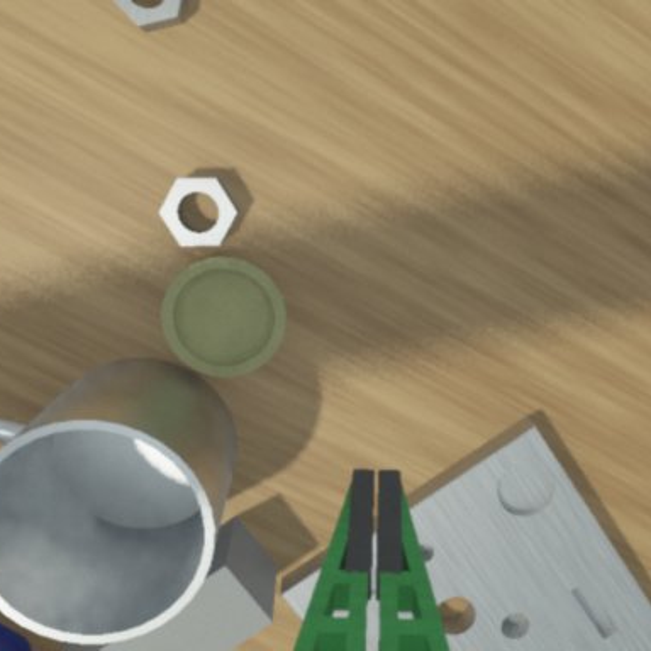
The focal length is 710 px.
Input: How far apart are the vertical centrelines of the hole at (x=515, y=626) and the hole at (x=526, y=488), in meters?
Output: 0.069m
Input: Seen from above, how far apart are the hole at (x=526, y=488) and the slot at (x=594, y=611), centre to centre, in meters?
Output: 0.073m
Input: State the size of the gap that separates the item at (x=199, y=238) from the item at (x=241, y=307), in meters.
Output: 0.005m
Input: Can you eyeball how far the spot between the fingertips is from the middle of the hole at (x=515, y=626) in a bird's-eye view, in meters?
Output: 0.154m
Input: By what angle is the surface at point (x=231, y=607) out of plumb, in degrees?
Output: 90°
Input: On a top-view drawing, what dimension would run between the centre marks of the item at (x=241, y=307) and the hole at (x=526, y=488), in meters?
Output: 0.152m
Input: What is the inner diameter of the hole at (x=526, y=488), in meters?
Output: 0.027m
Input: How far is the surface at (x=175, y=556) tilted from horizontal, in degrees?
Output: 90°
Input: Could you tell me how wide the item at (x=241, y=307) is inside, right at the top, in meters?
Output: 0.041m
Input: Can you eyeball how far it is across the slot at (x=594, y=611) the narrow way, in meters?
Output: 0.008m
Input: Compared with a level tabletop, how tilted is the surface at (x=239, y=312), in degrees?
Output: 0°
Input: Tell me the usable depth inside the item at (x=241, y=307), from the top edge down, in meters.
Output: 0.006m
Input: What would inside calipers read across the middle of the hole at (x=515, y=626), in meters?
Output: 0.014m
